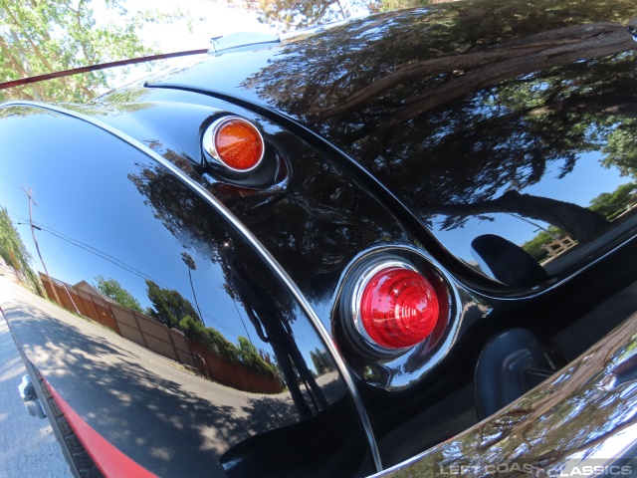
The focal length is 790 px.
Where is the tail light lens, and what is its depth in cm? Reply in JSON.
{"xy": [395, 307], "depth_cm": 84.2}
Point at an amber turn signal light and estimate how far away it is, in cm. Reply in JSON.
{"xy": [234, 143], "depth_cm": 93.6}
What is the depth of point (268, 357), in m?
0.82
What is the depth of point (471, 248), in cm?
91.5
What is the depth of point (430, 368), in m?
0.86
